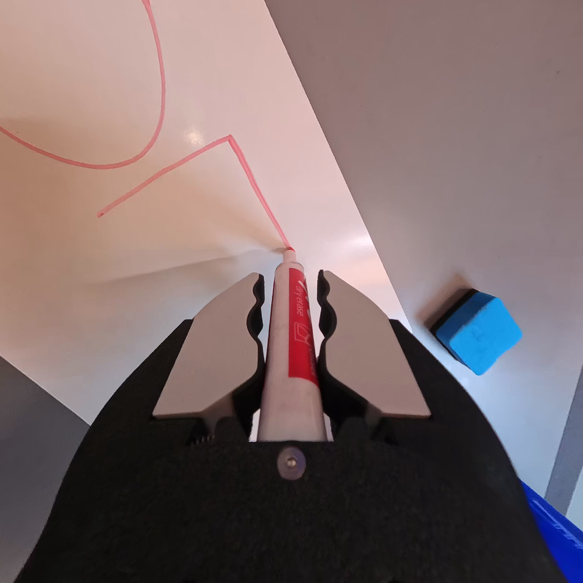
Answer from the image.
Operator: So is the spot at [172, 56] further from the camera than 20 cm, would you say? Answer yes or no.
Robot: no
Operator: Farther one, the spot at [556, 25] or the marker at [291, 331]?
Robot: spot at [556, 25]
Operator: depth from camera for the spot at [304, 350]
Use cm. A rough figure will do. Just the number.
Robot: 8
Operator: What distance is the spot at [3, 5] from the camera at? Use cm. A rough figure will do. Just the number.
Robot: 11
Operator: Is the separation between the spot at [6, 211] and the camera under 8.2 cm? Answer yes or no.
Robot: no
